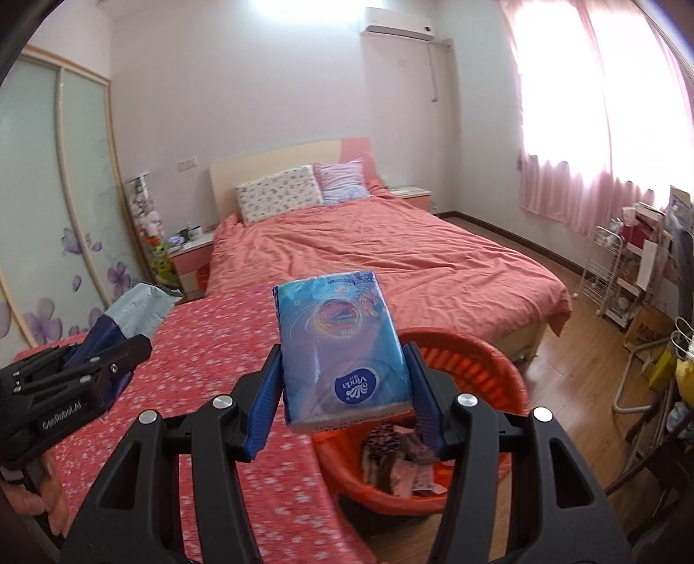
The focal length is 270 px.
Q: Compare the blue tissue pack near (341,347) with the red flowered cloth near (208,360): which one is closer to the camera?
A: The blue tissue pack, I think.
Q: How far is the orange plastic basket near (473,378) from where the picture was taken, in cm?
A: It's roughly 36.0 cm from the lens.
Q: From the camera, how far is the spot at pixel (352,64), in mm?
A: It's 1884 mm away.
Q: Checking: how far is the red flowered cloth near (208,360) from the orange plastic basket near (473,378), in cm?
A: About 40.8 cm apart.
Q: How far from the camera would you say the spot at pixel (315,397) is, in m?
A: It's roughly 0.095 m from the lens.
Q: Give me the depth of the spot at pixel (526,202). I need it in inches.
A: Estimated at 76.1 in.
